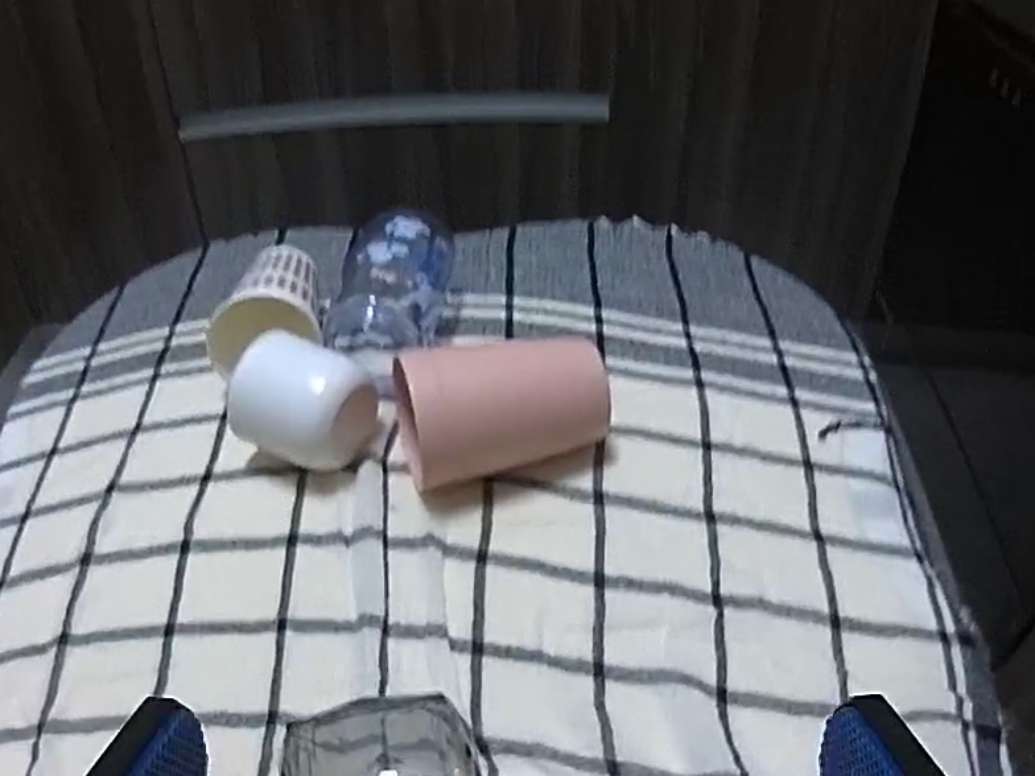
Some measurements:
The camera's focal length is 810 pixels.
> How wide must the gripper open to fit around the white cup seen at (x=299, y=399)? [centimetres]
about 8.4 centimeters
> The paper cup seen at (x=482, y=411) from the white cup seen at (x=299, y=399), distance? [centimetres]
about 9.9 centimeters
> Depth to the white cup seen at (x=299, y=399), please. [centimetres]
about 42.0 centimeters
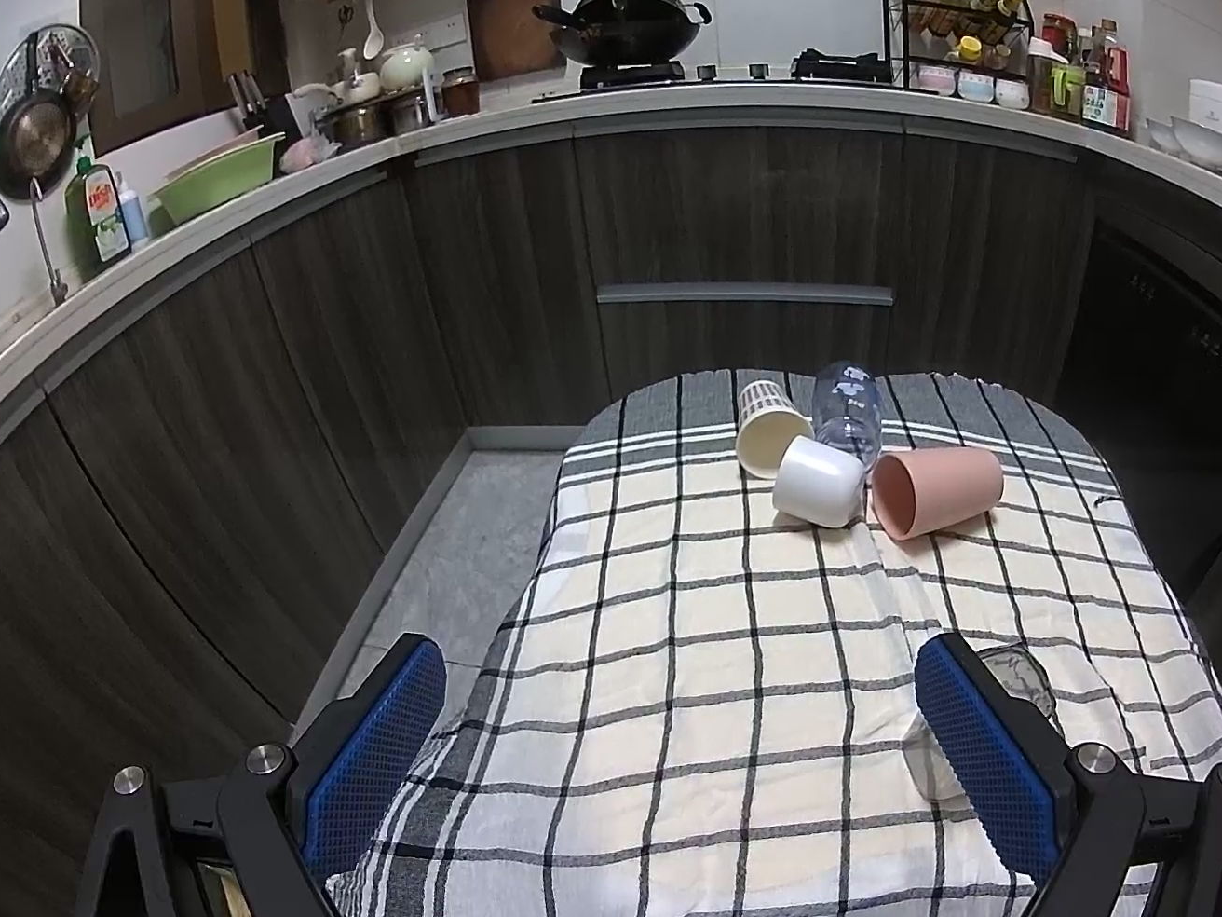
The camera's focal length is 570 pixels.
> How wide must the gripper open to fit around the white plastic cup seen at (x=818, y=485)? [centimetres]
about 7.4 centimeters
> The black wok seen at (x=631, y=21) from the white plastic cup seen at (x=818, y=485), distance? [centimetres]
about 103.4 centimeters
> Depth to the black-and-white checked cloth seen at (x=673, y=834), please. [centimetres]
about 29.4 centimeters
